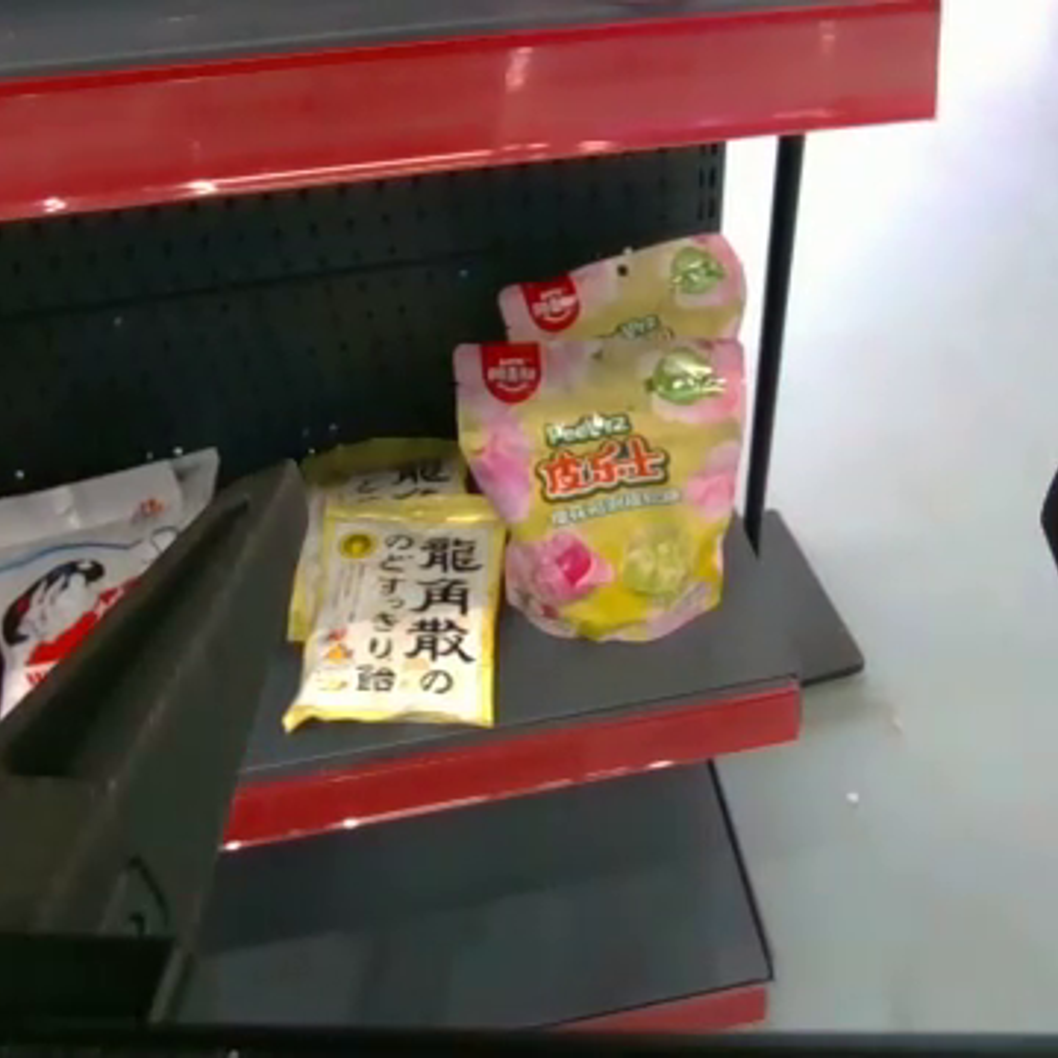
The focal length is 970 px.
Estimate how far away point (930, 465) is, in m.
1.48
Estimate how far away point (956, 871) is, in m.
1.06
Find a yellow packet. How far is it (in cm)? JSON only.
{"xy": [401, 648], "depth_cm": 63.0}
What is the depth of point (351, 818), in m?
0.61
